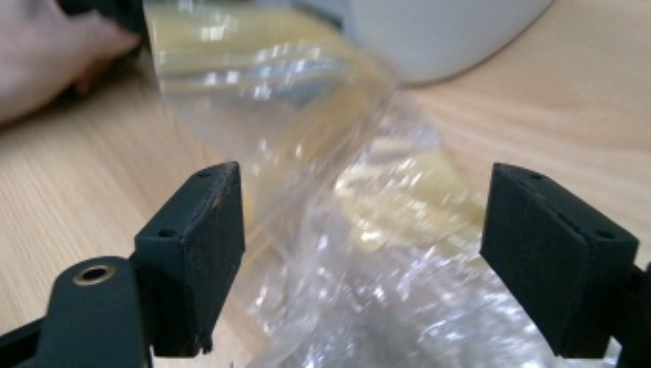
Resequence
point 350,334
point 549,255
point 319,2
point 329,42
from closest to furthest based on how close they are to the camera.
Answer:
1. point 549,255
2. point 350,334
3. point 329,42
4. point 319,2

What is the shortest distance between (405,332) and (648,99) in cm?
15.1

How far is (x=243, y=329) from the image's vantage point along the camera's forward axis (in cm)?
15.3

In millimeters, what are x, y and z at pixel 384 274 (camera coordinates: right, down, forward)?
(22, 34, 154)

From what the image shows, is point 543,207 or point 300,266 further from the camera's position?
point 300,266

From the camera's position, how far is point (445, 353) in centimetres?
13.4

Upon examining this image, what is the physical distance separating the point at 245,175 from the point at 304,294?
66mm

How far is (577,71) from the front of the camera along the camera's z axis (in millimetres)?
195

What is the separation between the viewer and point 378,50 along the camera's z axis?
0.19 m

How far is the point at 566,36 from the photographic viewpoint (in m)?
0.21

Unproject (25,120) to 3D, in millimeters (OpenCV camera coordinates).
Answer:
(-182, -39, 251)

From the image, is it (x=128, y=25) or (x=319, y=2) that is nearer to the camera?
(x=128, y=25)

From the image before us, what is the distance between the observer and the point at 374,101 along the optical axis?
0.20 meters

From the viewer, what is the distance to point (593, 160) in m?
0.17

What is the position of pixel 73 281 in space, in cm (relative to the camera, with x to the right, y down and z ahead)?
(-3.9, 1.5, 6.5)

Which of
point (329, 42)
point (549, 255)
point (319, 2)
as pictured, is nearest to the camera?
point (549, 255)

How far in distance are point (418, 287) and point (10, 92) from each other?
0.730 ft

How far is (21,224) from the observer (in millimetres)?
202

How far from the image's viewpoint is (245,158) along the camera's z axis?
19.1 cm

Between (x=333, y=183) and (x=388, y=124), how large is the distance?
0.04 m

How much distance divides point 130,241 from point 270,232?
2.55 inches

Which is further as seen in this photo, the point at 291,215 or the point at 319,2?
the point at 319,2

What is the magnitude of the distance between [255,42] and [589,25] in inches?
6.94
